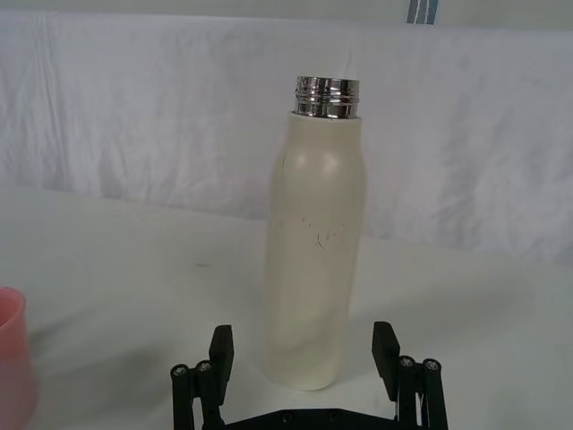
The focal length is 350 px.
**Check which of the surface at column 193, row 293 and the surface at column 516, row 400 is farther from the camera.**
The surface at column 193, row 293

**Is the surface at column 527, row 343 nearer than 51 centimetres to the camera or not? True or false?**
True

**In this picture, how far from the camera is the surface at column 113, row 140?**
65.0 centimetres

